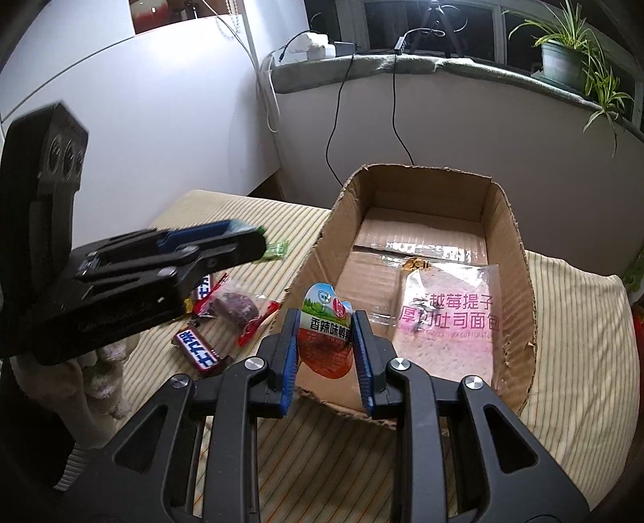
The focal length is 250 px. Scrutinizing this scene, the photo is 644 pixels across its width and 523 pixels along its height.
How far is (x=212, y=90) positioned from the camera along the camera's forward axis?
0.45 meters

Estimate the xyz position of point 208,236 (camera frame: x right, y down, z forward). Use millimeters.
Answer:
(-78, -12, 156)

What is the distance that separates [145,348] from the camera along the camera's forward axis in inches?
8.50

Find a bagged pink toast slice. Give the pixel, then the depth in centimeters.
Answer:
[447,326], 15.1 centimeters

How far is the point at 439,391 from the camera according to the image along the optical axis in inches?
2.58

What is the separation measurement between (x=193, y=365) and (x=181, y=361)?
32 millimetres

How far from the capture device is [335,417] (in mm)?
157

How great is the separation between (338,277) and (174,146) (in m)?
0.46

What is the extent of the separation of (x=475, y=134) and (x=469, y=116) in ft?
0.14

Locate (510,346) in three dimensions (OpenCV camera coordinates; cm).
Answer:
(13.3, 6.7, 13.0)

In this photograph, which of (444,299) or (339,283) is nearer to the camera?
(444,299)

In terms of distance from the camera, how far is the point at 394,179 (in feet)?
0.93

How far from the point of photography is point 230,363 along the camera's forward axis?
0.625 feet

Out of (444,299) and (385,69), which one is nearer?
(444,299)

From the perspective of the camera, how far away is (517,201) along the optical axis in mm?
434

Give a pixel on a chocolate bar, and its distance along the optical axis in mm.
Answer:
(199,348), 195 mm

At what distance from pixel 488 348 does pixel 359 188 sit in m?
0.22

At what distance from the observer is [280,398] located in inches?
2.61

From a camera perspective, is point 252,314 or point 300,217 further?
point 300,217
